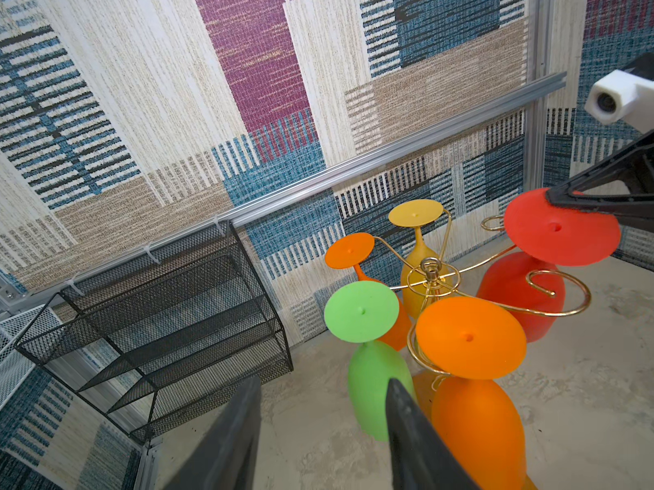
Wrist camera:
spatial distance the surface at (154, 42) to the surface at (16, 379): 19.8 inches
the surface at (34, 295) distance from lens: 18.5 inches
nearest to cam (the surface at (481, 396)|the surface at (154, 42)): the surface at (481, 396)
